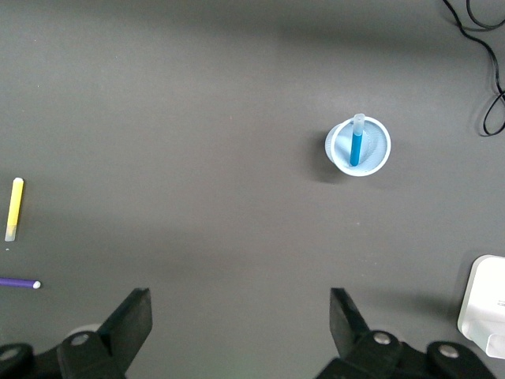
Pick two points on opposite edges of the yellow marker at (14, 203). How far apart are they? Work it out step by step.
True size ≈ 13.4 cm
Edges: (9, 241), (19, 177)
Apparent size = √((19 - 9)² + (241 - 177)²) = 65 px
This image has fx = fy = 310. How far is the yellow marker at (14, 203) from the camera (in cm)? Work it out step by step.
Distance = focal length × true size / apparent size = 310 × 13.4 / 65 = 63.9 cm
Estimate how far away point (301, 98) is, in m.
0.552
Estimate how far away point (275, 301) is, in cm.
60.4
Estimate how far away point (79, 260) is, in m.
0.618
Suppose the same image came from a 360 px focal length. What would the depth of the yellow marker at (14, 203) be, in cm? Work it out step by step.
Distance = focal length × true size / apparent size = 360 × 13.4 / 65 = 74.2 cm
